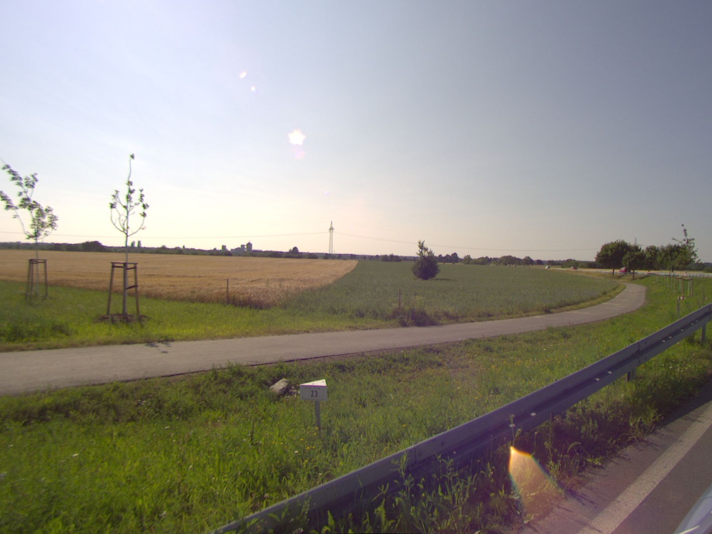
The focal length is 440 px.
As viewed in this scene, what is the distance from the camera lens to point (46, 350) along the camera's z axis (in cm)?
892

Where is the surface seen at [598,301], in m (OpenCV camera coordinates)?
(20.17, 2.77, 35.85)

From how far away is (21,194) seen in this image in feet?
65.5

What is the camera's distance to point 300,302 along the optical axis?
2042 centimetres

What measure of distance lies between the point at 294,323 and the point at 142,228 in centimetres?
568

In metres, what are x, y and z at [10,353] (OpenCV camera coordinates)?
(-6.52, 1.56, 8.67)

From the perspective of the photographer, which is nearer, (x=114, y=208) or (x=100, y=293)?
(x=114, y=208)

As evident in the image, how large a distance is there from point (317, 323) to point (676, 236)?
35955 millimetres

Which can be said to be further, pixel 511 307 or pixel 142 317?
pixel 511 307

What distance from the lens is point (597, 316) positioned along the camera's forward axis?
23.2 metres

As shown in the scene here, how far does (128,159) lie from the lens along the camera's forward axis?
14.5 meters

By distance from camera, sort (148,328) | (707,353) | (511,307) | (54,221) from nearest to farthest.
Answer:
(707,353)
(148,328)
(54,221)
(511,307)

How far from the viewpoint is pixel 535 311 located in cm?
2504

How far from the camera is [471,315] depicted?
66.8ft

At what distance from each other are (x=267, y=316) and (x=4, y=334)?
7.05m

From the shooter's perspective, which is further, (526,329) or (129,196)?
(526,329)

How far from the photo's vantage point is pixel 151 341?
10226mm

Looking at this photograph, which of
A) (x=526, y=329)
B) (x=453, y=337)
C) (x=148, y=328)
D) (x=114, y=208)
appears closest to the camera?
(x=148, y=328)

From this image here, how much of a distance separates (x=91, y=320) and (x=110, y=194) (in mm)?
3725

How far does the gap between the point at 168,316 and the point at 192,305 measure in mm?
3965

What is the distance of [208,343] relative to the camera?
1027 centimetres

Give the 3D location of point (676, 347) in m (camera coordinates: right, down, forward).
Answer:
(5.53, 1.33, 7.38)

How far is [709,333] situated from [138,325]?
14.0m
